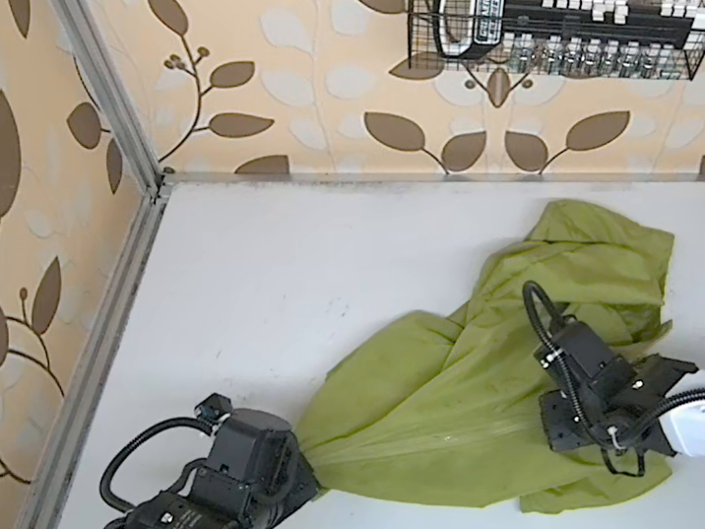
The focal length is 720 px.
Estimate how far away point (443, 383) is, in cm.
88.6
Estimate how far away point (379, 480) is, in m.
0.870
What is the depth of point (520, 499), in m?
0.871
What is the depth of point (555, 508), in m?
0.861
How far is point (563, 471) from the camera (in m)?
0.863
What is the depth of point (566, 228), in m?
1.107
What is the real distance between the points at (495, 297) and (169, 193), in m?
0.605
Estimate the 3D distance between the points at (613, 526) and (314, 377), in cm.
42.8
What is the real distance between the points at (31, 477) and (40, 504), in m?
0.041
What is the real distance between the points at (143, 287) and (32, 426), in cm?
24.4
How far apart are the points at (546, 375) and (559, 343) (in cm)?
4.2
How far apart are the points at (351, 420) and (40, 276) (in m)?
0.474
